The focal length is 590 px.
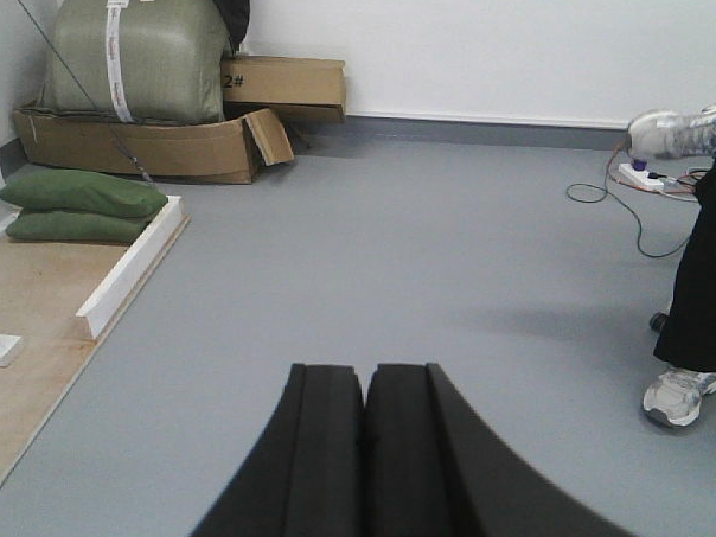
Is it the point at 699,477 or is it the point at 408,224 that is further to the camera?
the point at 408,224

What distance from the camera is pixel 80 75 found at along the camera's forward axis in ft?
6.944

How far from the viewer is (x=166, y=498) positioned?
1154 mm

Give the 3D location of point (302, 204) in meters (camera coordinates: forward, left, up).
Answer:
(2.210, 0.209, 0.242)

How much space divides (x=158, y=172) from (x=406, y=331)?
1297 millimetres

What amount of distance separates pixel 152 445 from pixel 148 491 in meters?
0.115

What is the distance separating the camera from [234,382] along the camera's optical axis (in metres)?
1.420

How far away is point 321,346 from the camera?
1530 mm

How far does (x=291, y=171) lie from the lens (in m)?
2.458

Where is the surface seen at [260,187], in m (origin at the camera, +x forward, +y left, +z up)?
(2.324, 0.389, 0.320)

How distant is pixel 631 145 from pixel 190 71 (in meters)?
1.535

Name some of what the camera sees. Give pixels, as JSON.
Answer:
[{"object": "power strip", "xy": [644, 173]}]

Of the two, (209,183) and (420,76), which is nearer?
(209,183)

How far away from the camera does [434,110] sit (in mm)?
2668

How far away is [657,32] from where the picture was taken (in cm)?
236.0

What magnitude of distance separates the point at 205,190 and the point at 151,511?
140.9cm

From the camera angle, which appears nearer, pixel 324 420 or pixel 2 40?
pixel 324 420

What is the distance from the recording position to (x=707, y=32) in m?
2.338
